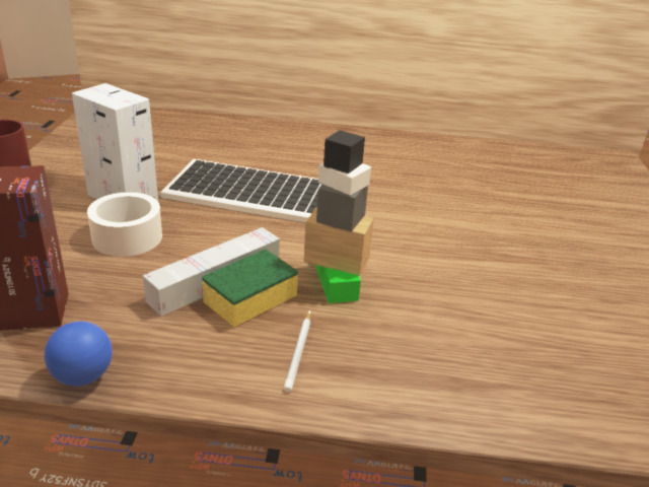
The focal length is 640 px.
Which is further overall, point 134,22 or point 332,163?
point 134,22

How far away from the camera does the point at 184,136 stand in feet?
4.079

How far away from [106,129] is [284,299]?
1.202 feet

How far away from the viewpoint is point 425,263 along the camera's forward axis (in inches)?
36.12

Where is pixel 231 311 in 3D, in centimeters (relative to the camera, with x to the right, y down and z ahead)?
(-11.0, 8.1, 76.3)

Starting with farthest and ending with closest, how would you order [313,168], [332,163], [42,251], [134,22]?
[134,22] > [313,168] > [332,163] > [42,251]

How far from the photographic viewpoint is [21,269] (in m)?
0.708

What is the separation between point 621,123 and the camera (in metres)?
1.281

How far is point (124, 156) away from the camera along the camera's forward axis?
0.934 metres

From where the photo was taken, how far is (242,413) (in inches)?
26.04

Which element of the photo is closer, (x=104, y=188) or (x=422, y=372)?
(x=422, y=372)

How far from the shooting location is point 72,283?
83.0 centimetres

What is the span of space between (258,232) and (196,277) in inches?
4.85

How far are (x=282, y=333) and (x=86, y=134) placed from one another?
1.466 feet

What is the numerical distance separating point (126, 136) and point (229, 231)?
0.659 feet

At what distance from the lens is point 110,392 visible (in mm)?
676

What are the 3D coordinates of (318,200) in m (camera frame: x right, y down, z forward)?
(-0.007, -0.053, 0.789)
